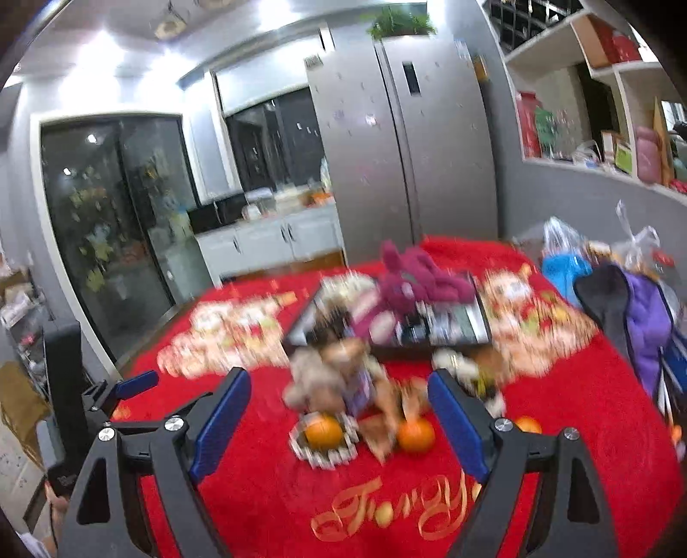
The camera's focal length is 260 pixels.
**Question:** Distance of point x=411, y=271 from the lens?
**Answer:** Estimated at 40.2 centimeters.

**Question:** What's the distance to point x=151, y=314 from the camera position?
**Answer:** That's 168.9 centimeters.

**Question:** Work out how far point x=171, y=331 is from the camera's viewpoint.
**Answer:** I'd say 56.4 centimeters.

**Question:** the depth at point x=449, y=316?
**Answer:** The depth is 39.9 centimeters.

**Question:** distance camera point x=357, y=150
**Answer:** Around 117.4 centimeters.

